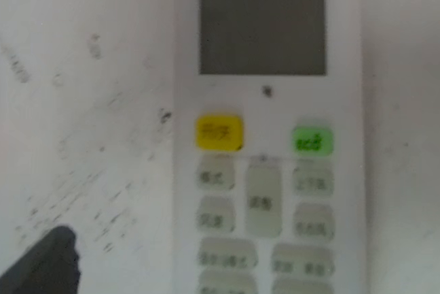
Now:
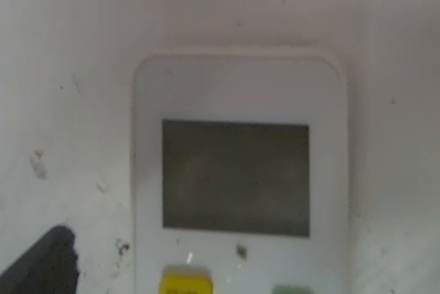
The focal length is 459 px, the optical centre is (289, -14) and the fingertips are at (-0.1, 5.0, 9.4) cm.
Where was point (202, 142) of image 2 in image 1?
[233, 0]
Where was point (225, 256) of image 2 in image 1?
[253, 96]
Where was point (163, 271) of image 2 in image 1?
[200, 111]
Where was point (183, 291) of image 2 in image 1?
[217, 125]
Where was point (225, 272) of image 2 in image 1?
[253, 109]
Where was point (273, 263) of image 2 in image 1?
[295, 99]
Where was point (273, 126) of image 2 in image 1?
out of view
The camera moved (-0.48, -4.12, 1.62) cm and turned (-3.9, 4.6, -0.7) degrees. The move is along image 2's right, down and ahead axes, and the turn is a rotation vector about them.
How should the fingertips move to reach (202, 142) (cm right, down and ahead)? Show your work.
Match in image 1: (233, 0)
Lens distortion: small
Without the rotation = (233, 0) rotated by (3.9, -4.6, 0.7) degrees = (195, -32)
Shift in y = -32 - 142 = -174 px
Pixels from centre = -32 - (-14) = -18 px
Depth = (focal length * move down - pixels from centre * move ahead) / shift = (459 * (-4.12) - (-18) * 1.62) / (-174) = (-1891.08 - (-29.16)) / (-174) = -1861.92 / (-174) = 10.7 cm
Right of the camera: about -2.0 cm
Down from the camera: about 3.4 cm
From the fingertips = (right, down, depth) - fingertips = (-2.0, 3.4, 10.7) - (-0.1, 5.0, 9.4) = (-1.9, -1.6, 1.3) cm
Between the fingers? no
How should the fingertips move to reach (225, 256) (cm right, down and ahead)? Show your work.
Match in image 1: (253, 96)
Lens distortion: small
Without the rotation = (253, 96) rotated by (3.9, -4.6, 0.7) degrees = (215, 64)
Shift in y = 64 - 256 = -192 px
Pixels from centre = 64 - (-14) = 78 px
Depth = (focal length * move down - pixels from centre * move ahead) / shift = (459 * (-4.12) - 78 * 1.62) / (-192) = (-1891.08 - 126.36) / (-192) = -2017.44 / (-192) = 10.5 cm
Right of the camera: about -1.5 cm
Down from the camera: about 5.8 cm
From the fingertips = (right, down, depth) - fingertips = (-1.5, 5.8, 10.5) - (-0.1, 5.0, 9.4) = (-1.4, 0.8, 1.1) cm
Between the fingers? maybe
